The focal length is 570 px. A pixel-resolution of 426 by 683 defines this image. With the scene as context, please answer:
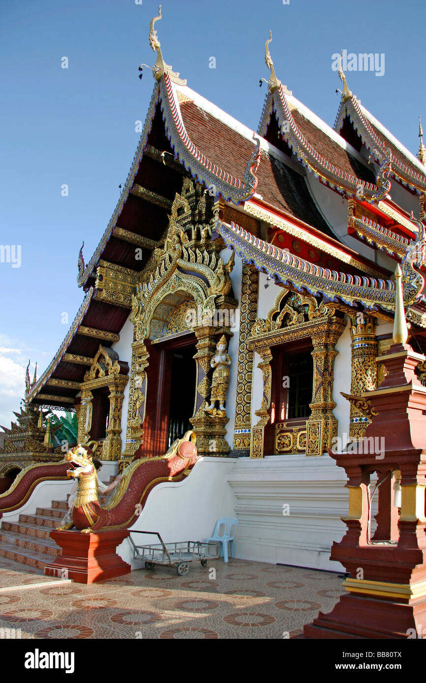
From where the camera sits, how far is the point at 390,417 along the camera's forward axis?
299 centimetres

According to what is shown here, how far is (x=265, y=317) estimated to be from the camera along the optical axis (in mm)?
6922

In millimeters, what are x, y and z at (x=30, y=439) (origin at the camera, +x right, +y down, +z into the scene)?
(-3139, 1677, 9766)

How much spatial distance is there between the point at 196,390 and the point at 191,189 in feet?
9.47

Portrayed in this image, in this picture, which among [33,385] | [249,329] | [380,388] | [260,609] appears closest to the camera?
[380,388]

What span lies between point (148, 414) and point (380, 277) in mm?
4104

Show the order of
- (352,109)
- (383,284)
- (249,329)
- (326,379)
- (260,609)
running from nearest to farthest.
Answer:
(260,609)
(383,284)
(326,379)
(249,329)
(352,109)

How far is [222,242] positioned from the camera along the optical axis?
759cm

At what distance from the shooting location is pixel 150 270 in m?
9.01

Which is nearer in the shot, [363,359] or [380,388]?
[380,388]

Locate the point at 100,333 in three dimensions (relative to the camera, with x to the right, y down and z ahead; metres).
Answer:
(-1.87, -0.13, 9.41)

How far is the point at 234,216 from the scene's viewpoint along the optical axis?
6.38 metres

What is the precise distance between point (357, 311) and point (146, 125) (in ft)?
13.7

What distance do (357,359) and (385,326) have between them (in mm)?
426

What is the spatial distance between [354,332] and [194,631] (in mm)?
3350

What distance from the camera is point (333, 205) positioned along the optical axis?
764 cm

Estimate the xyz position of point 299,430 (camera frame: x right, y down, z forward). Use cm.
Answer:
(96, 98, 629)

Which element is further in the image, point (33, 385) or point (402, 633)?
point (33, 385)

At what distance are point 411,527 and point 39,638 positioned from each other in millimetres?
2122

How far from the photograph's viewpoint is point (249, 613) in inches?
148

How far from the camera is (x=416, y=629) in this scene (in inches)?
101

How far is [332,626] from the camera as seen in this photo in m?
2.82
